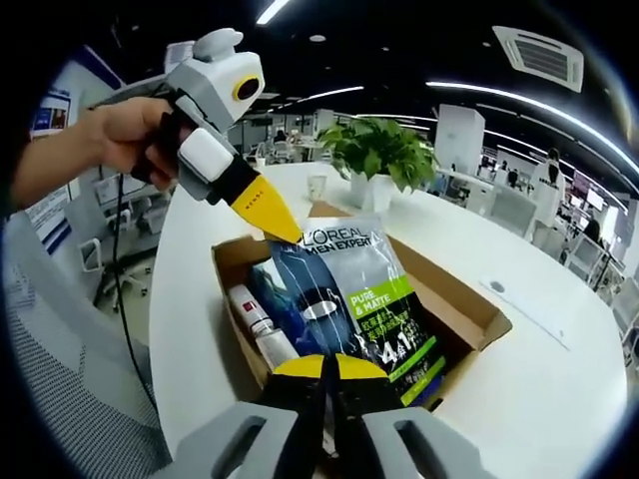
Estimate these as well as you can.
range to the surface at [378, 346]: 13.3cm
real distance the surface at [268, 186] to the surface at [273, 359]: 13.2cm
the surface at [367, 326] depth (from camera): 13.6cm
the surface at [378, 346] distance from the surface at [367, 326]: 1.7cm
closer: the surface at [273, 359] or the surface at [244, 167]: the surface at [244, 167]
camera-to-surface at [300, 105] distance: 535.9cm
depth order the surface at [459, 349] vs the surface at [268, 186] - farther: the surface at [459, 349]
